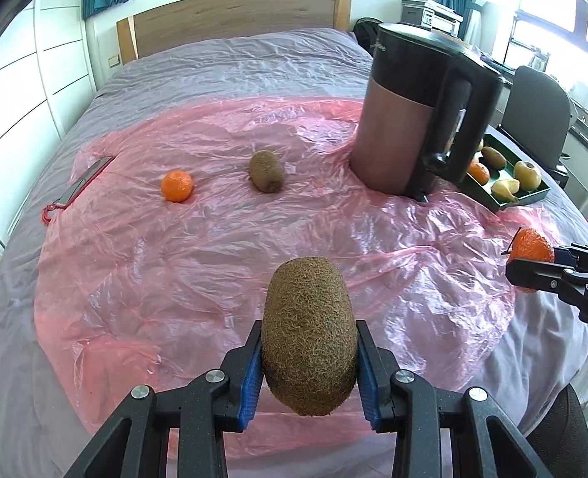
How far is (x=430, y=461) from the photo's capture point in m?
0.035

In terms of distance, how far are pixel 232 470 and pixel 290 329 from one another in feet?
0.466

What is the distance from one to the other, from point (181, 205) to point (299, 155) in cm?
18.0

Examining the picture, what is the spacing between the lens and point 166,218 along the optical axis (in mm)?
294

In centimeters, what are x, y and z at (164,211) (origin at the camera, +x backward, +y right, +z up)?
(-30.2, -16.9, 3.8)

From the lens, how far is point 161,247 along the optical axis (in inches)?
10.36

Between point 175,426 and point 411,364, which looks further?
point 411,364

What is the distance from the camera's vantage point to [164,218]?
29.4 cm

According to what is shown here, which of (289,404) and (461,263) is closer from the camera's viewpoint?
(289,404)

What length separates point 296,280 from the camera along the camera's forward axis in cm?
10.3

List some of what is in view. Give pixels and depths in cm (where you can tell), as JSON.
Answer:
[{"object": "pink plastic sheet", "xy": [231, 239], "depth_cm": 27.0}, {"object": "brown kiwi", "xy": [308, 335], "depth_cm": 8.7}, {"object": "dark chair", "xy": [537, 110]}]

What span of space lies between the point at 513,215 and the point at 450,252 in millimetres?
153

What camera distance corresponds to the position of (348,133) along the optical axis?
423mm

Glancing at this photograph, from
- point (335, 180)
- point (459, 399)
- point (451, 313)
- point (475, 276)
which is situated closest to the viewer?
point (459, 399)

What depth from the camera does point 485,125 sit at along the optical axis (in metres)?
0.180

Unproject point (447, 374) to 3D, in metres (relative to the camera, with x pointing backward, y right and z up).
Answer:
(-0.168, 0.131, -0.114)

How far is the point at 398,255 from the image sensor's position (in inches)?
9.95

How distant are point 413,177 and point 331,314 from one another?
28.7 centimetres
